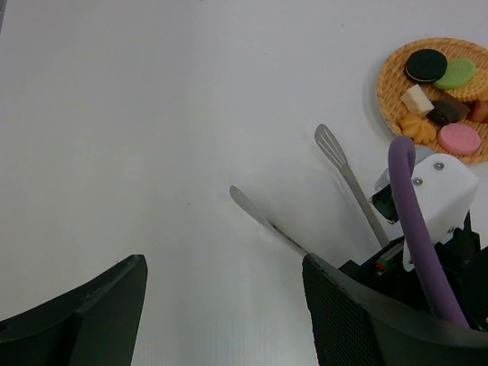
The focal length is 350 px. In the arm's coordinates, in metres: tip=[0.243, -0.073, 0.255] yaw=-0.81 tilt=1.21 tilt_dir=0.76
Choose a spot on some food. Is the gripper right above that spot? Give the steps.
Food: at (415, 98)
Going straight down, the gripper lands at: (224, 310)
Error right in the picture ~ 0.223 m
Error up in the picture ~ 0.235 m
Picture right, in the arm's axes = (cos(yaw), sin(yaw)) = (cos(-0.81), sin(-0.81)) = (0.689, -0.724)
Picture up, in the arm's axes = (-sin(yaw), cos(yaw)) = (0.724, 0.689)
Move = error right * picture right + error up * picture up = 0.223 * (0.689, -0.724) + 0.235 * (0.724, 0.689) = (0.324, 0.000) m
Target = tip + move = (0.243, -0.073) + (0.324, 0.000) = (0.567, -0.073) m
Length of the move = sqrt(0.324**2 + 0.000**2) = 0.324 m
Lined up (within 0.02 m)? 0.324 >= 0.02, so no
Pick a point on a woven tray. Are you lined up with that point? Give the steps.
Woven tray: at (392, 81)
Going straight down, the gripper lands at: (224, 310)
Error right in the picture ~ 0.208 m
Error up in the picture ~ 0.272 m
Picture right, in the arm's axes = (cos(yaw), sin(yaw)) = (cos(-0.81), sin(-0.81)) = (0.689, -0.724)
Picture up, in the arm's axes = (-sin(yaw), cos(yaw)) = (0.724, 0.689)
Move = error right * picture right + error up * picture up = 0.208 * (0.689, -0.724) + 0.272 * (0.724, 0.689) = (0.340, 0.037) m
Target = tip + move = (0.243, -0.073) + (0.340, 0.037) = (0.583, -0.036) m
Length of the move = sqrt(0.340**2 + 0.037**2) = 0.342 m
Lined up (within 0.02 m)? 0.342 >= 0.02, so no
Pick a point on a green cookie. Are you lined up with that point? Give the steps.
Green cookie: at (461, 70)
Going straight down, the gripper lands at: (224, 310)
Error right in the picture ~ 0.282 m
Error up in the picture ~ 0.273 m
Picture right, in the arm's axes = (cos(yaw), sin(yaw)) = (cos(-0.81), sin(-0.81)) = (0.689, -0.724)
Picture up, in the arm's axes = (-sin(yaw), cos(yaw)) = (0.724, 0.689)
Move = error right * picture right + error up * picture up = 0.282 * (0.689, -0.724) + 0.273 * (0.724, 0.689) = (0.392, -0.016) m
Target = tip + move = (0.243, -0.073) + (0.392, -0.016) = (0.635, -0.089) m
Length of the move = sqrt(0.392**2 + (-0.016)**2) = 0.392 m
Lined up (within 0.02 m)? 0.392 >= 0.02, so no
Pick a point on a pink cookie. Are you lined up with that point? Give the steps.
Pink cookie: at (459, 139)
Going straight down, the gripper lands at: (224, 310)
Error right in the picture ~ 0.271 m
Error up in the picture ~ 0.188 m
Picture right, in the arm's axes = (cos(yaw), sin(yaw)) = (cos(-0.81), sin(-0.81)) = (0.689, -0.724)
Picture up, in the arm's axes = (-sin(yaw), cos(yaw)) = (0.724, 0.689)
Move = error right * picture right + error up * picture up = 0.271 * (0.689, -0.724) + 0.188 * (0.724, 0.689) = (0.323, -0.067) m
Target = tip + move = (0.243, -0.073) + (0.323, -0.067) = (0.566, -0.140) m
Length of the move = sqrt(0.323**2 + (-0.067)**2) = 0.330 m
Lined up (within 0.02 m)? 0.330 >= 0.02, so no
